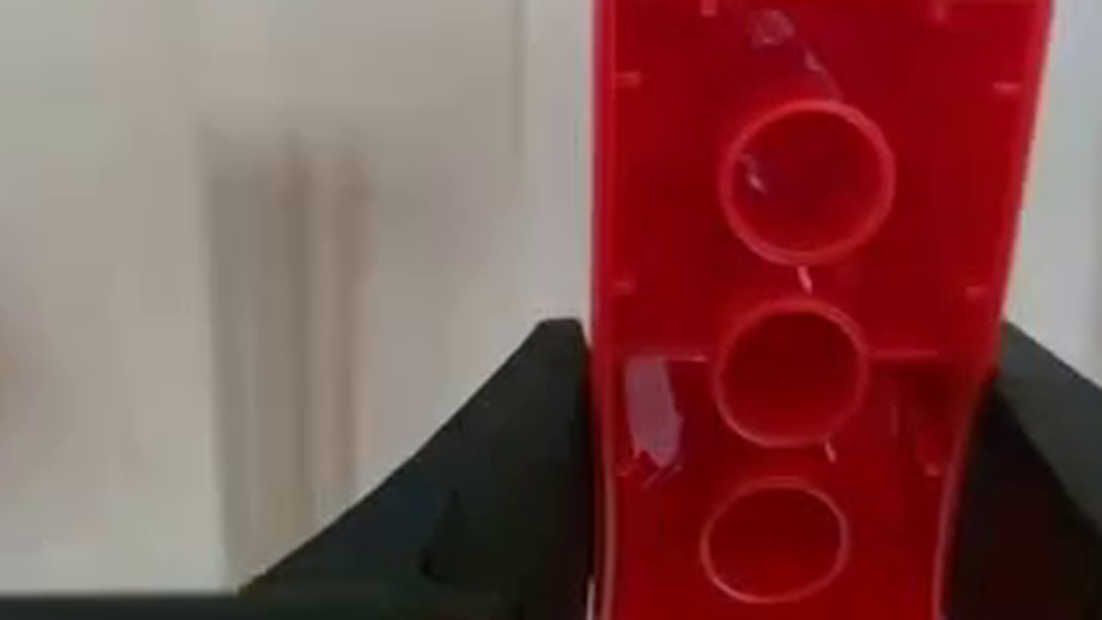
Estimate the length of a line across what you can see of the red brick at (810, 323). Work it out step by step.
True span: about 3.0 cm
Edge pixels: (591, 319), (997, 327)
Span in the image = sqrt((997 - 591)^2 + (327 - 319)^2) = 406 px
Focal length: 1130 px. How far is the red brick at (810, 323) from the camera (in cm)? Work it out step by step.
Depth = focal length * true span / span in the image = 1130 * 3.0 / 406 = 8.3 cm
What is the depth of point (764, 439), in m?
0.082
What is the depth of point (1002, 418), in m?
0.080
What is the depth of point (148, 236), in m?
0.156
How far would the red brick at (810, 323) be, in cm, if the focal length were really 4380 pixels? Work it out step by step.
Depth = focal length * true span / span in the image = 4380 * 3.0 / 406 = 32.4 cm
